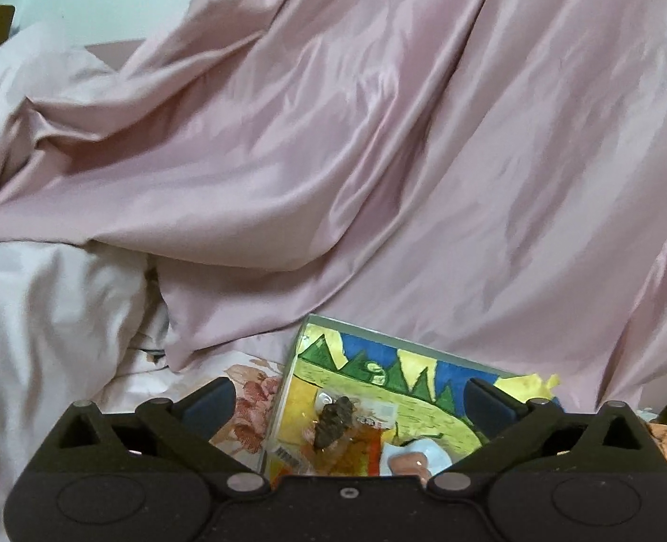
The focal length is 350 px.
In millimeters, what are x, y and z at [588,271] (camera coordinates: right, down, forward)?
(386, -6, 436)

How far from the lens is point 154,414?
81mm

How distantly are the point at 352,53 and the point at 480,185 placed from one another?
254mm

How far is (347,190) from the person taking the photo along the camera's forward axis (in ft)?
1.197

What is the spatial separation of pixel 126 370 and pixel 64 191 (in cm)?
19.3

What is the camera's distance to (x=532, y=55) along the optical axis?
0.394 m

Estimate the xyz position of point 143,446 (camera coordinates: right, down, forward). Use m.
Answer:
(-0.052, 0.046, 0.076)

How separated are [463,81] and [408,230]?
0.229 metres

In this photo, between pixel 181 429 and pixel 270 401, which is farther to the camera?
pixel 270 401

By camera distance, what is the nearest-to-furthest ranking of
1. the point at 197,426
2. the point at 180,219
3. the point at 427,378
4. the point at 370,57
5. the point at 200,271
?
the point at 197,426, the point at 180,219, the point at 200,271, the point at 370,57, the point at 427,378

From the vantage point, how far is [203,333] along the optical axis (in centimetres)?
34.4

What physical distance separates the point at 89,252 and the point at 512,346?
58.0 cm

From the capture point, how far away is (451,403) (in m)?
0.386

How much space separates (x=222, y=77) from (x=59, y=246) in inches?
9.91

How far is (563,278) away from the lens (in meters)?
0.443

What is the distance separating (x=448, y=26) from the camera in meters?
0.331

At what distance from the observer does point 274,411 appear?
277 millimetres

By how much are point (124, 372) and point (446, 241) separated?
446 mm

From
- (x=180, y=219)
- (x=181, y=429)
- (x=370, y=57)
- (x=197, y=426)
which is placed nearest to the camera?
(x=181, y=429)

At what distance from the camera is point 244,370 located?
337mm

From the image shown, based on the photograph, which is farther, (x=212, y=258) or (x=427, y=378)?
(x=427, y=378)

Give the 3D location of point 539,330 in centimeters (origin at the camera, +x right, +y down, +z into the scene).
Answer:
(33.4, 9.3, 50.1)

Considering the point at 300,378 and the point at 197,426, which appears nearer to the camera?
the point at 197,426
